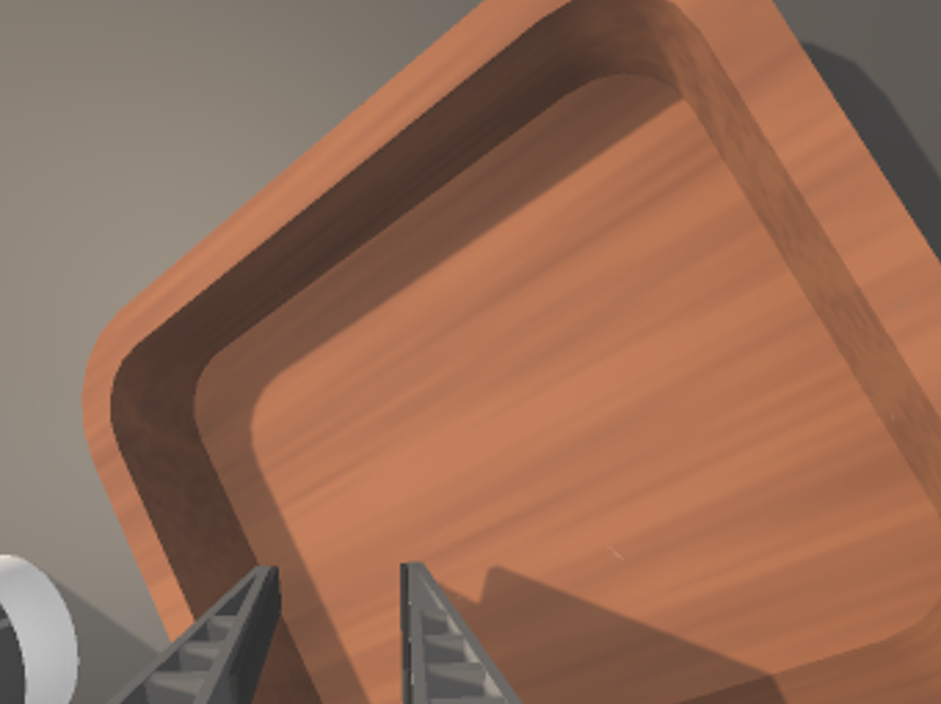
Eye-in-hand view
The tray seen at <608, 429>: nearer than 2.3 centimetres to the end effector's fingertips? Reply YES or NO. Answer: NO.
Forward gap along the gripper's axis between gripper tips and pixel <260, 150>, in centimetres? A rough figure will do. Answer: 5 centimetres.
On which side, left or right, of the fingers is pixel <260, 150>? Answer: Left.
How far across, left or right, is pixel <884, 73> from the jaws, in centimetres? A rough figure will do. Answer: Right 8 centimetres.
